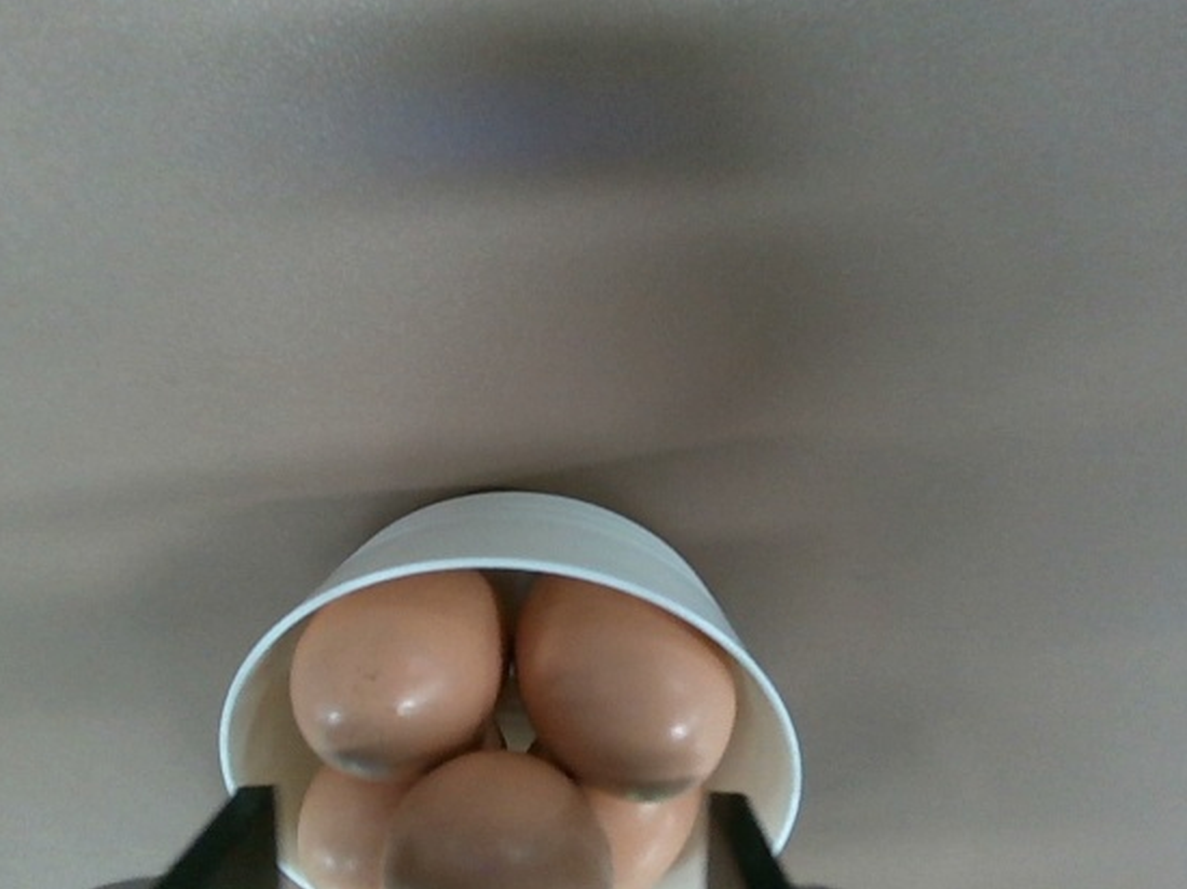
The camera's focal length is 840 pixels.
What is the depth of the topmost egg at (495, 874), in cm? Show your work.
Physical size: about 4.1 cm
Edges: (385, 874), (611, 874)
Apparent size = 611 - 385 = 226 px
Distance = focal length * physical size / apparent size = 840 * 4.1 / 226 = 15.2 cm
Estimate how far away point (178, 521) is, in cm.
19.8
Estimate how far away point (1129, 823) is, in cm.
24.2
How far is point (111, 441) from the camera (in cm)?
18.8
